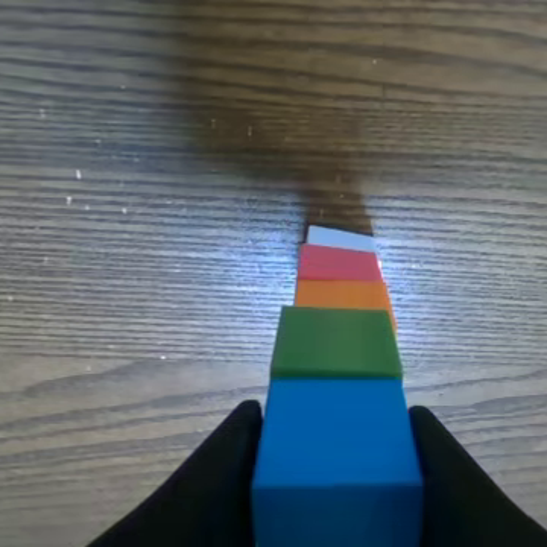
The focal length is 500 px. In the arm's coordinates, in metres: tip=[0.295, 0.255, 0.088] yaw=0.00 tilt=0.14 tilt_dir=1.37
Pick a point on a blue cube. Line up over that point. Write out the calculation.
Blue cube: pixel (338, 455)
Where the gripper would land: (333, 431)
Gap right in the image: about 0.000 m
Gap up in the image: about 0.008 m (as if seen from straight overhead; perspective puts the point's pixel below the landing spot)
Image right, in the arm's axes = (cos(yaw), sin(yaw)) = (cos(0.00), sin(0.00)) = (1.000, 0.000)
Image up, in the arm's axes = (-sin(yaw), cos(yaw)) = (0.000, 1.000)
Move = gap right * image right + gap up * image up = 0.000 * (1.000, 0.000) + 0.008 * (0.000, 1.000) = (0.000, 0.008) m
Goal = tip + move = (0.295, 0.255) + (0.000, 0.008) = (0.295, 0.263) m
Distance to move = sqrt(0.000^2 + 0.008^2) = 0.008 m
Already lined up (within 0.02 m)? 0.008 < 0.02, so yes
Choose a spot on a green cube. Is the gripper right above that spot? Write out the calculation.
Green cube: pixel (335, 344)
Where the gripper would land: (333, 431)
Gap right in the image: about 0.000 m
Gap up in the image: about 0.014 m
Image right, in the arm's axes = (cos(yaw), sin(yaw)) = (cos(0.00), sin(0.00)) = (1.000, 0.000)
Image up, in the arm's axes = (-sin(yaw), cos(yaw)) = (0.000, 1.000)
Move = gap right * image right + gap up * image up = 0.000 * (1.000, 0.000) + 0.014 * (0.000, 1.000) = (0.000, 0.014) m
Goal = tip + move = (0.295, 0.255) + (0.000, 0.014) = (0.295, 0.269) m
Distance to move = sqrt(0.000^2 + 0.014^2) = 0.014 m
Lined up (within 0.02 m)? 0.014 < 0.02, so yes
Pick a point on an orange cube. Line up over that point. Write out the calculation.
Orange cube: pixel (342, 295)
Where the gripper would land: (333, 431)
Gap right in the image: about 0.003 m
Gap up in the image: about 0.012 m
Image right, in the arm's axes = (cos(yaw), sin(yaw)) = (cos(0.00), sin(0.00)) = (1.000, 0.000)
Image up, in the arm's axes = (-sin(yaw), cos(yaw)) = (0.000, 1.000)
Move = gap right * image right + gap up * image up = 0.003 * (1.000, 0.000) + 0.012 * (0.000, 1.000) = (0.003, 0.012) m
Goal = tip + move = (0.295, 0.255) + (0.003, 0.012) = (0.298, 0.267) m
Distance to move = sqrt(0.003^2 + 0.012^2) = 0.012 m
Already lined up (within 0.02 m)? 0.012 < 0.02, so yes
